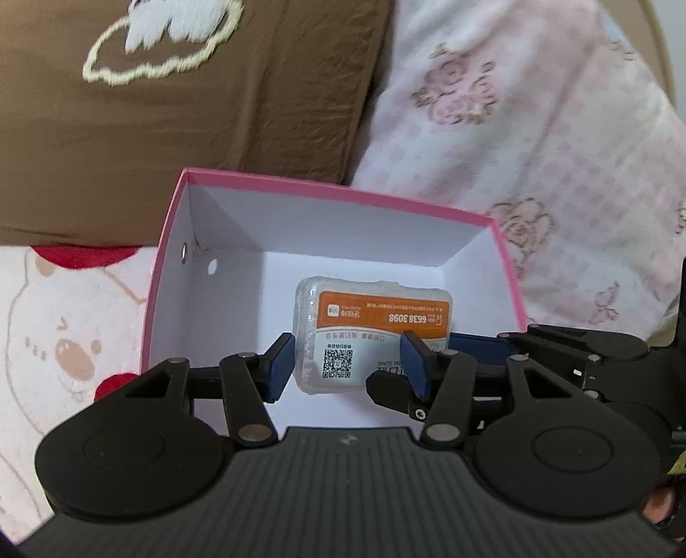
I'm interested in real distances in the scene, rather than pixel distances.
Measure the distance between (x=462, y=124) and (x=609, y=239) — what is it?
27.5 centimetres

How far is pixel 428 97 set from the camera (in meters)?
0.252

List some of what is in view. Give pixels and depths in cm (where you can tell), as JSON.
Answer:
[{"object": "clear-wrapped packet", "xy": [371, 332]}, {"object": "open pink box", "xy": [165, 274], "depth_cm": 18.9}]

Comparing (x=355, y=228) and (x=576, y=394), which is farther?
(x=355, y=228)

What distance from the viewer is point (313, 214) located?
0.267 meters

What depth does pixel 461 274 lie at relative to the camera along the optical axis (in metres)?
0.343

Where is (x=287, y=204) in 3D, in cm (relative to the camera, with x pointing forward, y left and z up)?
(25.0, 5.0, 5.1)

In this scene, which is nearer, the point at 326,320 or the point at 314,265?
the point at 326,320

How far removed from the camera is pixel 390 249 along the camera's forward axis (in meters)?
0.334

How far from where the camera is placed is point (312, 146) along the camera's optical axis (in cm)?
25.6

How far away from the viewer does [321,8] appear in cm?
19.1

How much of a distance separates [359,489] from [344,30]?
11.16 inches

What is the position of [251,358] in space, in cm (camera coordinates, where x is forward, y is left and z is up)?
(9.9, 3.2, -3.0)

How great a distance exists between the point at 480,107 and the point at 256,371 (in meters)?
0.267

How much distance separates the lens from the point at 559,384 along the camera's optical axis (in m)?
0.071

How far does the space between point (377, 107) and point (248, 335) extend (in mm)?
247

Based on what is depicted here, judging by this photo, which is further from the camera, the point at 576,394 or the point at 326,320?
the point at 326,320

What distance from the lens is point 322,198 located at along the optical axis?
247 millimetres
